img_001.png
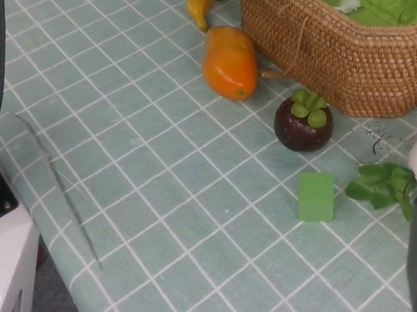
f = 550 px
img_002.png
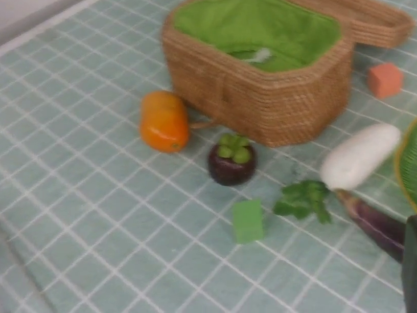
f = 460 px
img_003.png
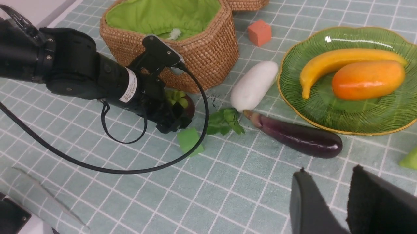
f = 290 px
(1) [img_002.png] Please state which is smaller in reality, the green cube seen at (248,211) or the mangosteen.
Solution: green cube
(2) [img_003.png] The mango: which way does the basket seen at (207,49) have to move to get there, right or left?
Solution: right
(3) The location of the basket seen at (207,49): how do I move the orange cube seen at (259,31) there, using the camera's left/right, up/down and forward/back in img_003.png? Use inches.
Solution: left 4.3, down 2.6 and back 4.1
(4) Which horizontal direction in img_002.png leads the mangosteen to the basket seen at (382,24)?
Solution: right
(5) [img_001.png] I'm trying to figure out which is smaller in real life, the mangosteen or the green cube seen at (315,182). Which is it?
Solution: green cube
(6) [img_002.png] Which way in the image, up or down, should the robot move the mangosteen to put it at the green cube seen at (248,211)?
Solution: down
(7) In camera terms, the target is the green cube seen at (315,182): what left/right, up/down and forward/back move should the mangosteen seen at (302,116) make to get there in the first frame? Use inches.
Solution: right 0.4, down 2.5 and back 1.3
